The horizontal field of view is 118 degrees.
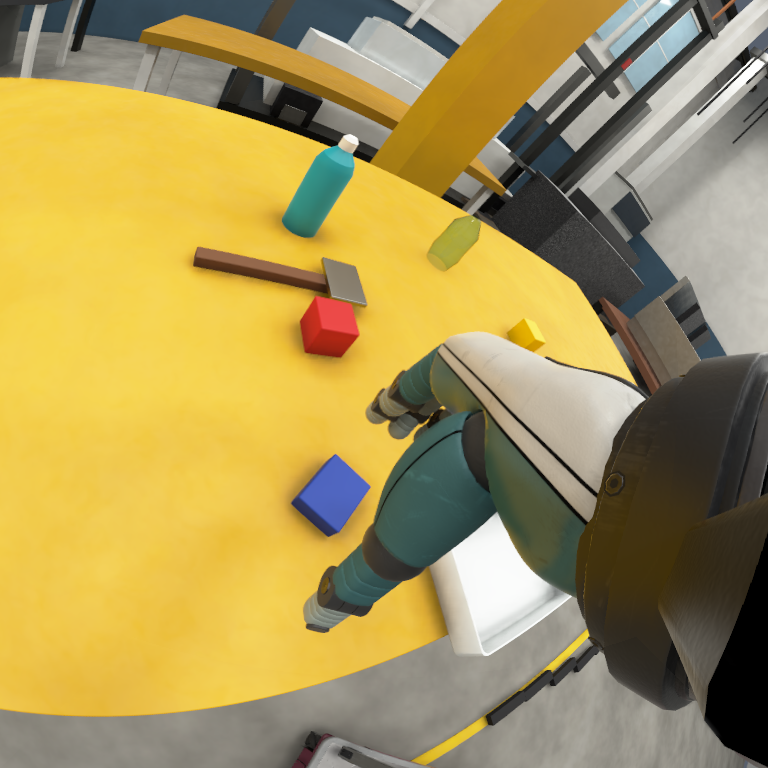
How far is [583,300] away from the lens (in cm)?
160.6

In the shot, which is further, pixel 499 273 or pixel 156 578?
pixel 499 273

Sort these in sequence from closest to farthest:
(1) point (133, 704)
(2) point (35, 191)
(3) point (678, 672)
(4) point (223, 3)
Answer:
(3) point (678, 672), (1) point (133, 704), (2) point (35, 191), (4) point (223, 3)

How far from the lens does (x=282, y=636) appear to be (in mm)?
259

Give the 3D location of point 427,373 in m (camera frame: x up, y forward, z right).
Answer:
(0.004, 0.152, 0.018)

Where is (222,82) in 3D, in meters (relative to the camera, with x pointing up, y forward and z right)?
(3.136, 2.741, -1.680)

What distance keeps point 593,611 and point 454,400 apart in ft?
0.24

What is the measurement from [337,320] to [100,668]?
1.388ft

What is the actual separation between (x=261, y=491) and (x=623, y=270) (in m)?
4.92

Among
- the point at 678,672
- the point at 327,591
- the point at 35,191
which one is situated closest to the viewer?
the point at 678,672

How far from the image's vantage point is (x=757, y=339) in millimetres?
4136

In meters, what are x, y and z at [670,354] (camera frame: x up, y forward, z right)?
(0.308, 3.104, 2.993)

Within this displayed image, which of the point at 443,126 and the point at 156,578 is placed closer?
the point at 156,578

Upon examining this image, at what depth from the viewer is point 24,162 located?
0.31 meters

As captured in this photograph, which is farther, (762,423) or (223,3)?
(223,3)

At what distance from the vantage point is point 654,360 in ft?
10.75

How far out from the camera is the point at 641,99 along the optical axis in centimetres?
244.8

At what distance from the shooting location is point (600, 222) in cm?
323.6

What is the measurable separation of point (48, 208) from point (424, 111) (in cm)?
157.8

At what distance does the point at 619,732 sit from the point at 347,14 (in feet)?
23.64

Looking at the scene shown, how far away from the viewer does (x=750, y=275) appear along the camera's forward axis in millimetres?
4187

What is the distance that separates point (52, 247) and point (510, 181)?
3.99m

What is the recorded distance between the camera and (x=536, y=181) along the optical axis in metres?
3.23
